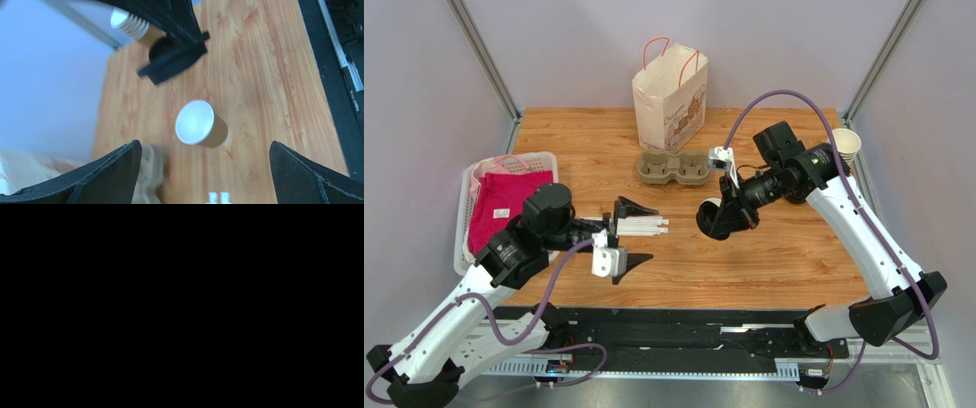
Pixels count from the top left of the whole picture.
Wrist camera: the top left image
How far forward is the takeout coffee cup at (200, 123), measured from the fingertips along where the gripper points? 24.6 centimetres
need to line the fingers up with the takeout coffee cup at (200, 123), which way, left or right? left
